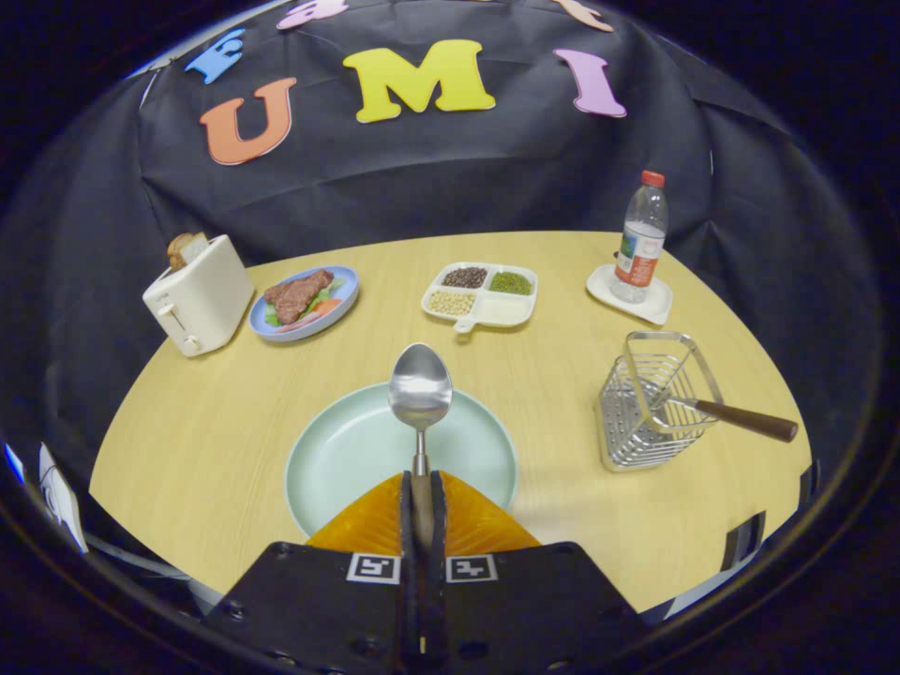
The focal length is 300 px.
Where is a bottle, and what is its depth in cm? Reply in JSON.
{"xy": [643, 237], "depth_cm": 30.2}
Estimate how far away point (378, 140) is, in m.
0.58
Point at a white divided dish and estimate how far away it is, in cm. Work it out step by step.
Location: (502, 310)
Edge pixels: (422, 297), (536, 297)
Size in pixels = 536 - 422 = 114 px
True size ≈ 16.5 cm
Distance from the camera = focal length × true size / size in pixels = 300 × 16.5 / 114 = 43.4 cm
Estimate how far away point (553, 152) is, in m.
0.59
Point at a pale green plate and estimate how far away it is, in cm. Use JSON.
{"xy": [355, 446], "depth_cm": 26.4}
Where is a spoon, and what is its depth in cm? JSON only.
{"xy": [418, 387], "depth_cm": 18.5}
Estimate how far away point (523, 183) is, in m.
0.67
